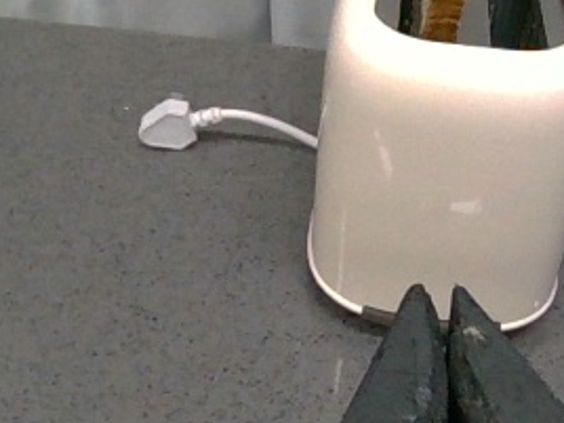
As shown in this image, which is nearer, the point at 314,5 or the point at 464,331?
the point at 464,331

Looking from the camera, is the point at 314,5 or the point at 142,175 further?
the point at 314,5

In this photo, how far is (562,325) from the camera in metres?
0.45

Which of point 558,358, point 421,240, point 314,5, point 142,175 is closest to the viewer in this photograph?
point 421,240

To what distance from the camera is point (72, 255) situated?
19.23 inches

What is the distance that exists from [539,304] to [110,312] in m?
0.22

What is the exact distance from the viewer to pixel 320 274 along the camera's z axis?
0.44 m

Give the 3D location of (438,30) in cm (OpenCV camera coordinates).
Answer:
(6.8, -7.9, 35.8)

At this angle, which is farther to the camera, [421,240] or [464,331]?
[421,240]

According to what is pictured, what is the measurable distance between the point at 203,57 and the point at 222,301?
26.7 centimetres

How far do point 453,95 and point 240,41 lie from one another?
376 mm

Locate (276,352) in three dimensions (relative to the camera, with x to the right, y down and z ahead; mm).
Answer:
(-2, 71, 432)

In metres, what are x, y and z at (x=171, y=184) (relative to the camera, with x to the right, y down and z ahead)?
(-0.069, -0.018, 0.538)

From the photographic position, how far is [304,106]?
1.992ft

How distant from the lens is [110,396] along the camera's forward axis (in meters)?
0.41

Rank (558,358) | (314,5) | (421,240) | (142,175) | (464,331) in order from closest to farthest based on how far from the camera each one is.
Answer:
1. (464,331)
2. (421,240)
3. (558,358)
4. (142,175)
5. (314,5)

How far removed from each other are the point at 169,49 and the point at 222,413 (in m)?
0.36

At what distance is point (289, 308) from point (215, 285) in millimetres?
44

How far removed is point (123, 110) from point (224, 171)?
4.11 inches

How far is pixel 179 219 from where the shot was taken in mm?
510

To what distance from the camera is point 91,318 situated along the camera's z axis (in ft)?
1.48

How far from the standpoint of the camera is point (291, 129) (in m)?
0.56

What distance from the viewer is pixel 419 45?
34.5 cm
